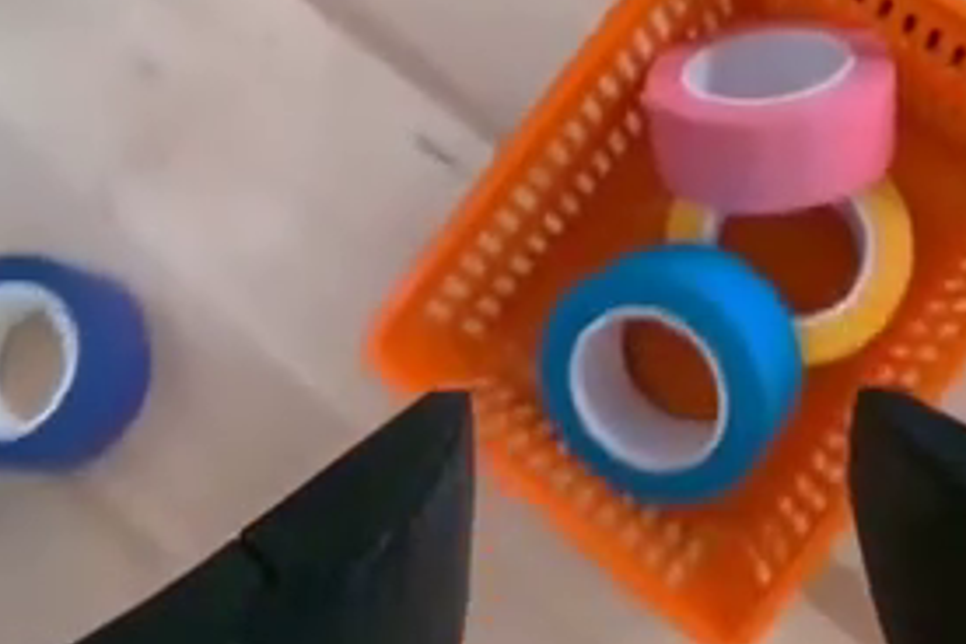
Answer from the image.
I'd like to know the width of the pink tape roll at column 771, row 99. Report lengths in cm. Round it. 6cm
